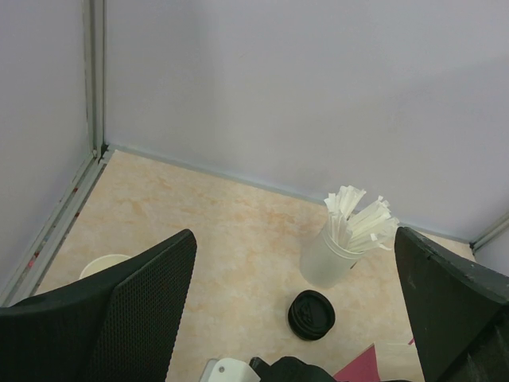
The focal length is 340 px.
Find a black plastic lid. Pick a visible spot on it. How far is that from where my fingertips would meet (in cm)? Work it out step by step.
Where the fingertips would meet: at (295, 235), depth ~ 14.9 cm
Black plastic lid: at (311, 316), depth ~ 69.7 cm
Ahead = object depth - fingertip depth = 69.7 - 14.9 = 54.8 cm
Right of the fingertips ~ 3.3 cm
Down from the fingertips ~ 23.5 cm
Straight-line distance = sqrt(ahead**2 + right**2 + down**2) = sqrt(54.8**2 + 3.3**2 + 23.5**2) = 59.7 cm
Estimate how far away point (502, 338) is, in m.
0.072
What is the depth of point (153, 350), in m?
0.103
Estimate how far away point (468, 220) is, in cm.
110.3
